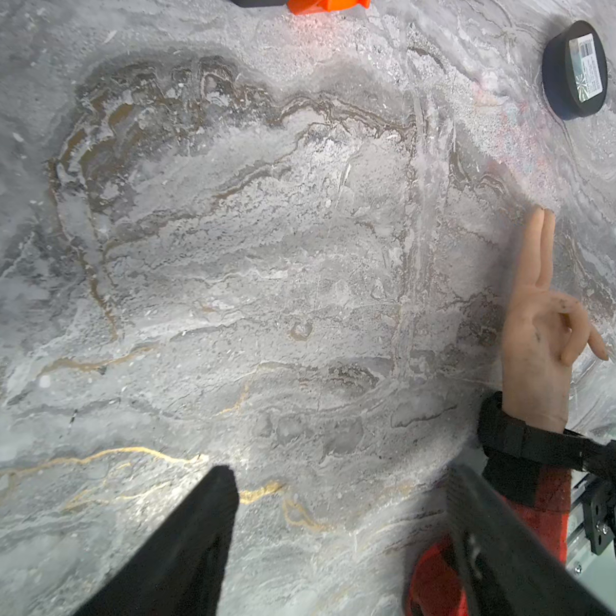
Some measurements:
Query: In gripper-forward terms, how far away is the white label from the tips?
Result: 33.2 cm.
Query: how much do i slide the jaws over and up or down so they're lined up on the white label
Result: 23.1 cm to the right, then 13.6 cm up.
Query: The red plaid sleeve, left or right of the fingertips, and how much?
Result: 7.4 cm to the right.
